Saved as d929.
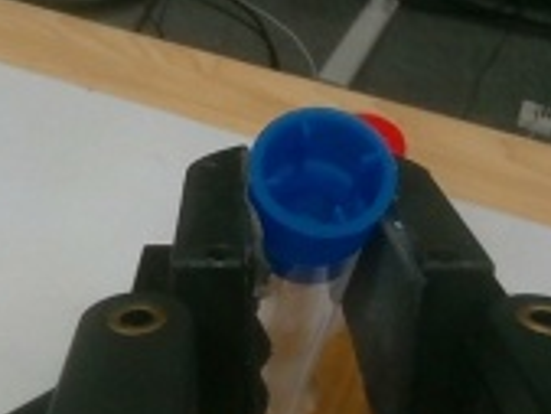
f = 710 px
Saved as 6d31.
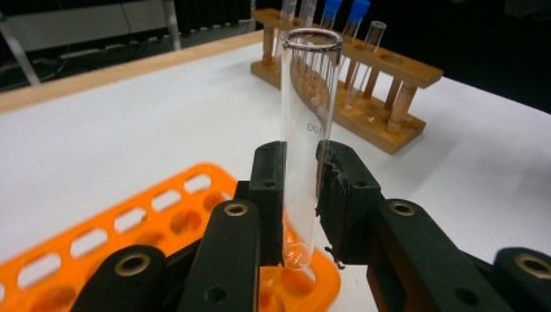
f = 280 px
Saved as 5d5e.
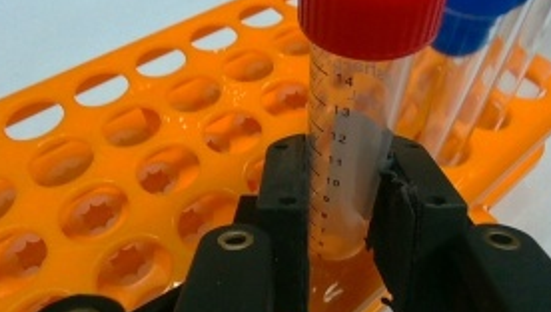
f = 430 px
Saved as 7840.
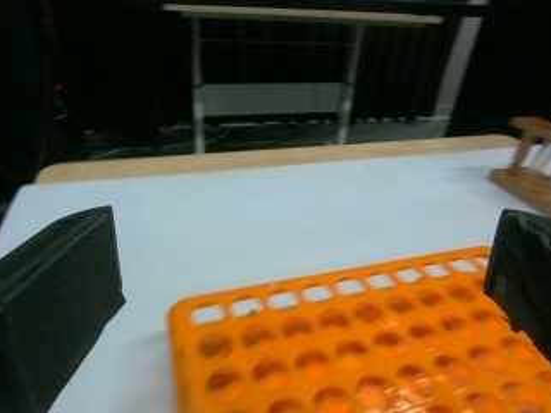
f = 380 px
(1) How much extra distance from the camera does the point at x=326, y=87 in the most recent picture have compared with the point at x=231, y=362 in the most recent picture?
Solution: 173.8 centimetres, approximately.
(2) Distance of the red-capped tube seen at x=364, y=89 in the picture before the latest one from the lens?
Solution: The red-capped tube seen at x=364, y=89 in the picture before the latest one sits about 5.5 centimetres away.
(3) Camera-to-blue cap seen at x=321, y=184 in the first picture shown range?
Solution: 7.6 centimetres.
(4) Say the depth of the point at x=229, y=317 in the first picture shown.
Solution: 6.8 centimetres.
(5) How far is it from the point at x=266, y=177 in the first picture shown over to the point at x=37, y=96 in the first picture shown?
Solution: approx 36.0 centimetres
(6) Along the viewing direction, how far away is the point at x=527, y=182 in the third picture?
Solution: About 17.8 centimetres from the camera.
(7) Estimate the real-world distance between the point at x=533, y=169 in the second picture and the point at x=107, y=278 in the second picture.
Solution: I get 38.4 centimetres.
